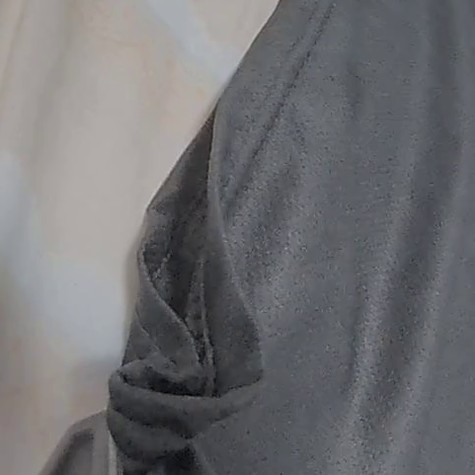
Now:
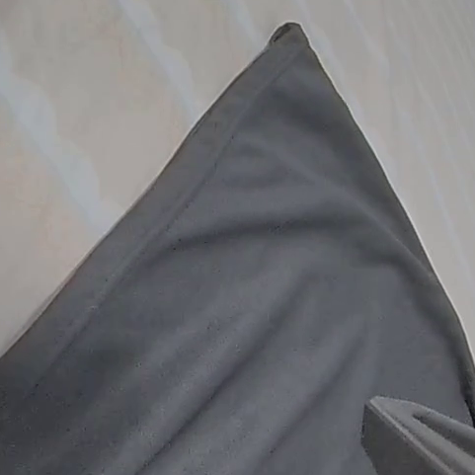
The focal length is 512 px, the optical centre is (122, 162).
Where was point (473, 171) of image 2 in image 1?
out of view
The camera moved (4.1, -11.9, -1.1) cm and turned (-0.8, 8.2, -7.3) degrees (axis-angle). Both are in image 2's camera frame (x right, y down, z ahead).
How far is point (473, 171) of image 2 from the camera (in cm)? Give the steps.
Match in image 1: out of view, so can't triangulate
Depth by eye ≈ 52.4 cm
